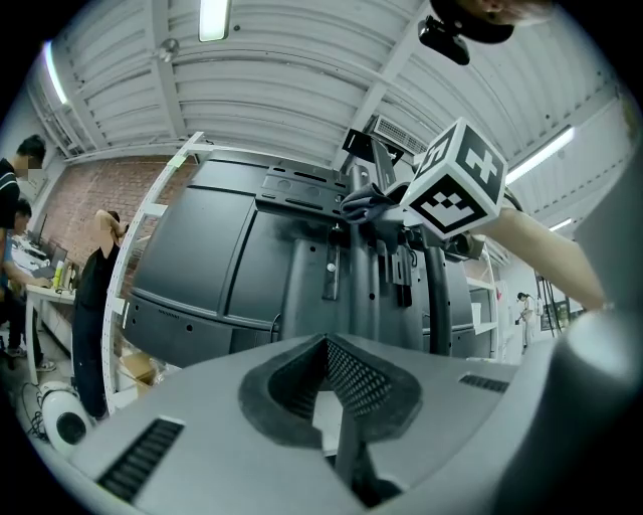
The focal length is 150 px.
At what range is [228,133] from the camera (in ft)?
4.514

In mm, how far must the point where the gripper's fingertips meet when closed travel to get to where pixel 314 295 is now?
190

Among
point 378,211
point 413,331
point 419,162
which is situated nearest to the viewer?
point 419,162

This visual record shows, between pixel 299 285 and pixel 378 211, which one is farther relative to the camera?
pixel 299 285

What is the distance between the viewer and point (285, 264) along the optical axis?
1.110 feet

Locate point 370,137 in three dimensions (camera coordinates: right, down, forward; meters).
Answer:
(0.197, -0.494, 0.508)

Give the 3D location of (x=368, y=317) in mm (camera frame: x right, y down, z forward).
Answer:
(70, 89, 215)

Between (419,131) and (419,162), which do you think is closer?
(419,162)

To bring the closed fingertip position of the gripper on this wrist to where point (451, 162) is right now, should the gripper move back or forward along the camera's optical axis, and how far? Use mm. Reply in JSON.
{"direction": "back", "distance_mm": 34}

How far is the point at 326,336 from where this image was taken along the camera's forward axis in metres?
0.104

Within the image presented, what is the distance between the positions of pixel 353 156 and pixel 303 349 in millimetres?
1860

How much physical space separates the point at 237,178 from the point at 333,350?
1.672ft

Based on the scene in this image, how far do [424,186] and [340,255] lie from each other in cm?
25.2

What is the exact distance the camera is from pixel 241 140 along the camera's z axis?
1.480 metres

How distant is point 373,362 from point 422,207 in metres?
0.133

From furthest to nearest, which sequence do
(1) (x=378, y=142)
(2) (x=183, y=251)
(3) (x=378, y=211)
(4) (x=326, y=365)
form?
(1) (x=378, y=142) → (2) (x=183, y=251) → (3) (x=378, y=211) → (4) (x=326, y=365)

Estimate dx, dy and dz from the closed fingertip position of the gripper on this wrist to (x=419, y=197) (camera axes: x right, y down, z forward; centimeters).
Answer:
(7.8, -10.7, 0.6)

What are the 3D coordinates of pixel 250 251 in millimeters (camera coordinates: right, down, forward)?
(-163, -14, 329)

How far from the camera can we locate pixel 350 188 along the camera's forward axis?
0.333m

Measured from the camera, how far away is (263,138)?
1473mm

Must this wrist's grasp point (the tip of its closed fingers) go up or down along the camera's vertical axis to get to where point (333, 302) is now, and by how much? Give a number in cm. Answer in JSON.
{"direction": "down", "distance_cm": 3.6}

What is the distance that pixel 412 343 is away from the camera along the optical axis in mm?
310

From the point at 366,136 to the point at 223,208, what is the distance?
1.955 feet

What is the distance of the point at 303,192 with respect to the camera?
325mm

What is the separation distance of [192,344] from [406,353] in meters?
0.327

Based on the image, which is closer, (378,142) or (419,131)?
(378,142)

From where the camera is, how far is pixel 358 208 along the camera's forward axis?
23.1 centimetres
